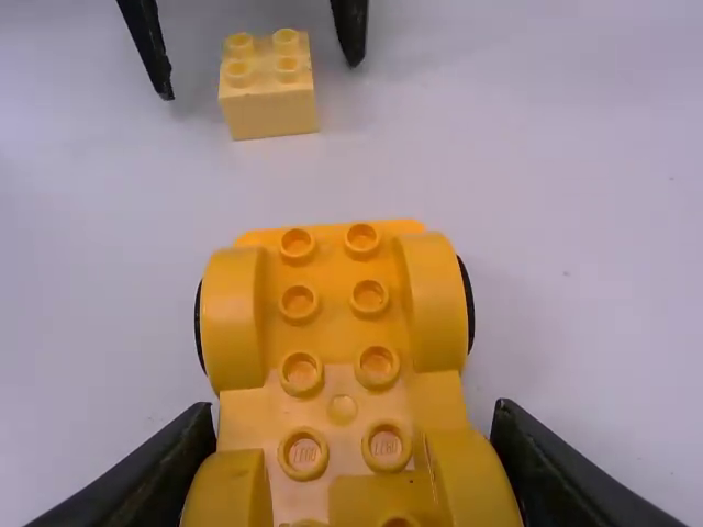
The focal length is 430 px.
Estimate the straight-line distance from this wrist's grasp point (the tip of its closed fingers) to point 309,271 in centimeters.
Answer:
3.7

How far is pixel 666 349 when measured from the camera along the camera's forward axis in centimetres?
11.2

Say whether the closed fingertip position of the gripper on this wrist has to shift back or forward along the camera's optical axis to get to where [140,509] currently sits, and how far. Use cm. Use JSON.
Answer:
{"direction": "back", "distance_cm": 3.2}

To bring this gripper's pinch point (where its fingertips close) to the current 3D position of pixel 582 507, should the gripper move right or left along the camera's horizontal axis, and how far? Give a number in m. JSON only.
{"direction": "right", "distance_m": 0.031}

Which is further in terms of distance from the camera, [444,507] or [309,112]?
[309,112]

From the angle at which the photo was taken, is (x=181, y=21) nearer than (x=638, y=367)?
No

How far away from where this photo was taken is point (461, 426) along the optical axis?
0.086 meters

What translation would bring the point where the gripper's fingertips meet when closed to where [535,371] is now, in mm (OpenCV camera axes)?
(46, -8, 16)

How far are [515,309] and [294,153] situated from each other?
9.1 centimetres

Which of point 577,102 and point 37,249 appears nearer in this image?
point 37,249

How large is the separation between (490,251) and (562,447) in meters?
0.069

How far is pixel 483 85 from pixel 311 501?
0.517 ft

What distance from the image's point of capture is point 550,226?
0.438ft

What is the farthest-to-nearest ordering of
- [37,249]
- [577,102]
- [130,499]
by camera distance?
[577,102], [37,249], [130,499]

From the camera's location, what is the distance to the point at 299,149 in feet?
0.507

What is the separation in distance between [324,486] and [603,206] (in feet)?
0.389

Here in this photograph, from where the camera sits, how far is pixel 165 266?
0.131m

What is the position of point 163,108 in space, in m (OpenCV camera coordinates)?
(-0.075, -0.064, 0.170)

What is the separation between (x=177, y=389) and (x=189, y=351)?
1.0 centimetres

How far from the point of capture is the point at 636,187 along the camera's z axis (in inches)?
5.51

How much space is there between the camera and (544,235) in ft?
0.433

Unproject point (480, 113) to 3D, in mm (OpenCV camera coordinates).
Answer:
(48, -58, 161)

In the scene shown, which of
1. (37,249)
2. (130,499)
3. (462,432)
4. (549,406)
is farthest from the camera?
(37,249)

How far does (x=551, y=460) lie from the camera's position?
0.067 metres

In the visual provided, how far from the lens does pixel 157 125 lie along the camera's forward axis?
164mm

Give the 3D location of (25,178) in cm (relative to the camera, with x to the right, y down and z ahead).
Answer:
(-11.7, -3.2, 15.3)

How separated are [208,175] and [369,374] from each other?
0.320 feet
